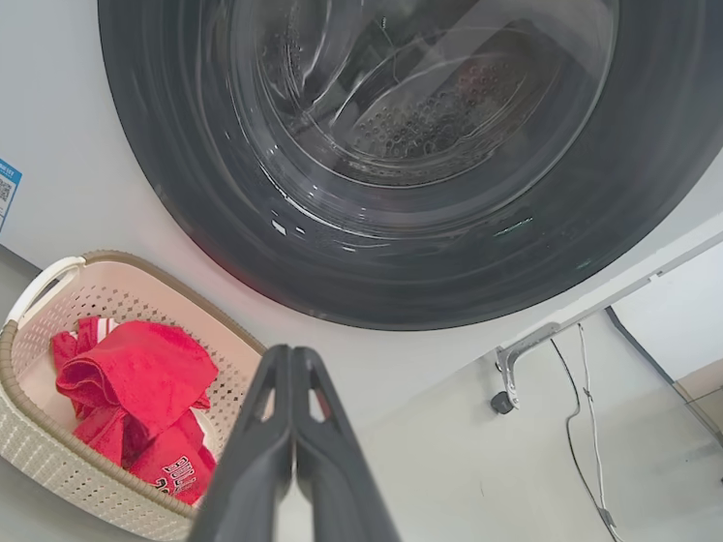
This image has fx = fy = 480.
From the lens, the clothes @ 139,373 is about 40.4 centimetres away.
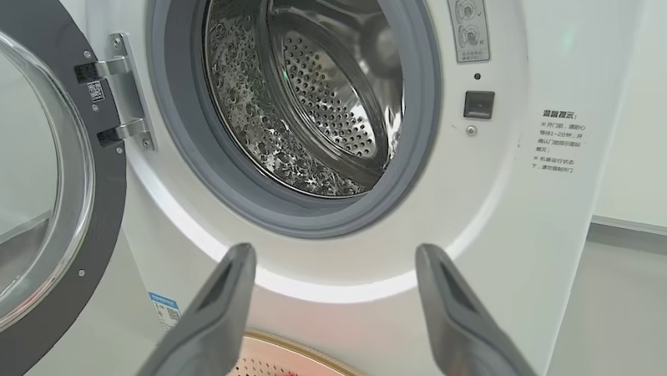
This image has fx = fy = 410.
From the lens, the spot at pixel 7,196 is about 38.5 centimetres away.
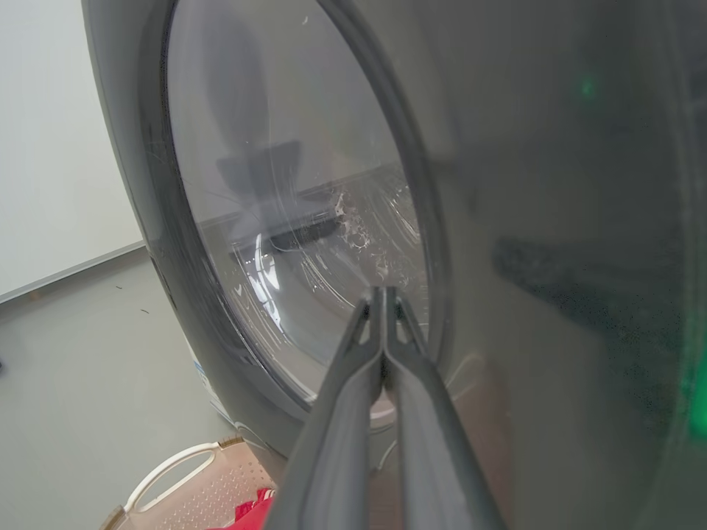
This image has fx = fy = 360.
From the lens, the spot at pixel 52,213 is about 80.2 centimetres away.
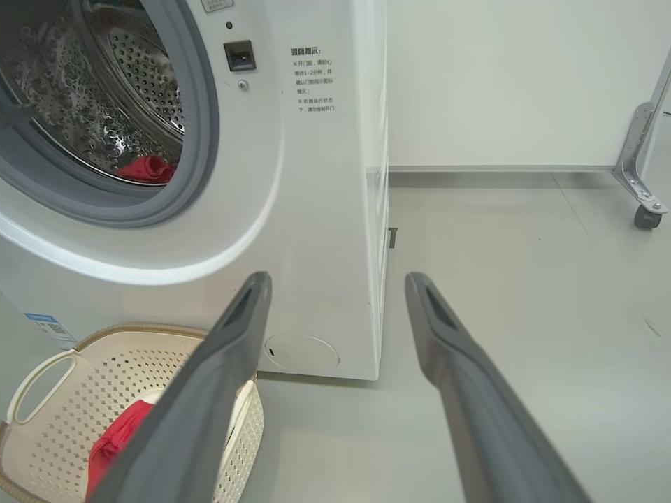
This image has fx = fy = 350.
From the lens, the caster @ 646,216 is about 73.6 centimetres away.
